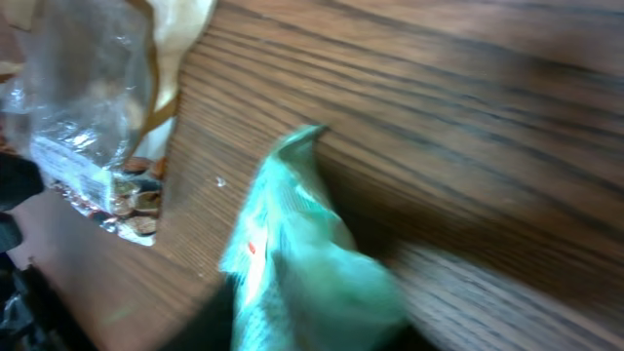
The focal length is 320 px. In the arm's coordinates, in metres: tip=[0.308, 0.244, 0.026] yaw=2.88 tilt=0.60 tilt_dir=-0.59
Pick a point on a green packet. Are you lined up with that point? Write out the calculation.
Green packet: at (319, 302)
Where the gripper would land if lowered vertically: (308, 290)
Gap right in the picture: about 0.013 m
Gap up in the picture: about 0.010 m (measured in the arm's xy plane; from this camera angle, the point appears below the landing spot)
Picture right, in the arm's axes = (cos(yaw), sin(yaw)) = (cos(2.88), sin(2.88)) = (-0.966, 0.259)
Picture up, in the arm's axes = (-sin(yaw), cos(yaw)) = (-0.259, -0.966)
Move = gap right * picture right + gap up * picture up = 0.013 * (-0.966, 0.259) + 0.010 * (-0.259, -0.966) = (-0.015, -0.006) m
New position = tip + move = (0.308, 0.244) + (-0.015, -0.006) = (0.293, 0.238) m
Distance to move = sqrt((-0.015)^2 + (-0.006)^2) = 0.016 m
Lined up (within 0.02 m)? 0.016 < 0.02, so yes
